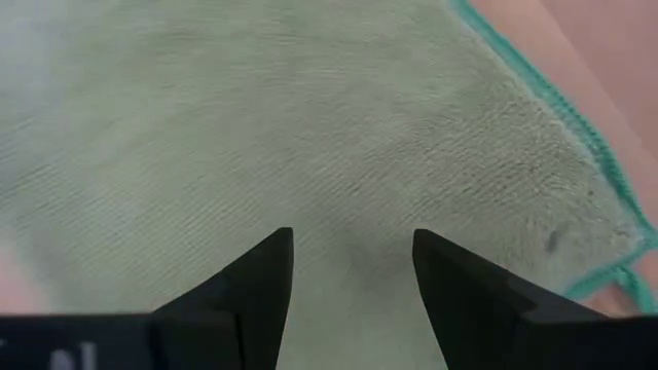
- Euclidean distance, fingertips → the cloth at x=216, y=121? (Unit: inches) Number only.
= 3
